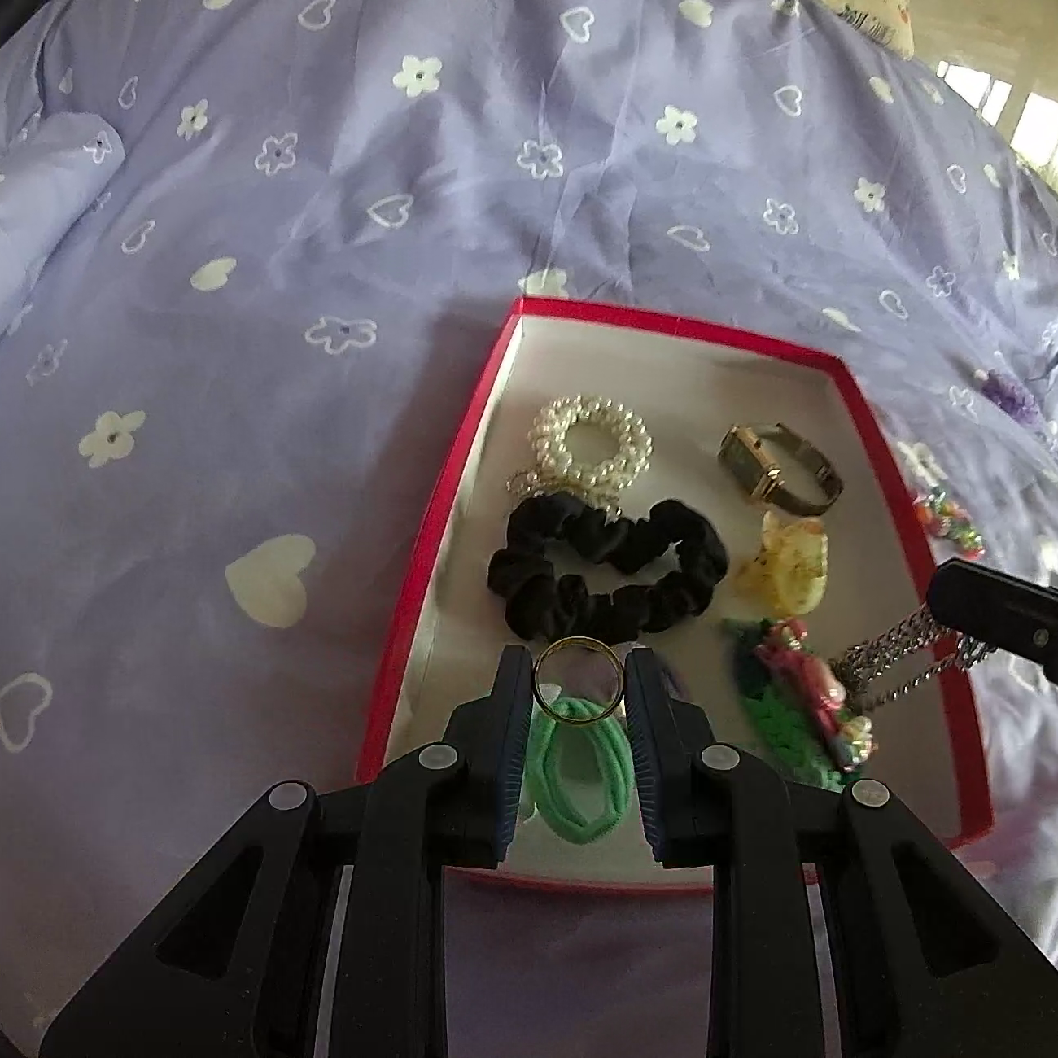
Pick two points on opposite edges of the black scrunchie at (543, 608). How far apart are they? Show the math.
True size ≈ 8.7 cm
Edge pixels: (489, 564), (725, 573)
Apparent size = √((725 − 489)² + (573 − 564)²) = 236 px
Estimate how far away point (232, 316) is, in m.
0.231
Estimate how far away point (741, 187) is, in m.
0.387
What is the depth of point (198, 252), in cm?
25.2
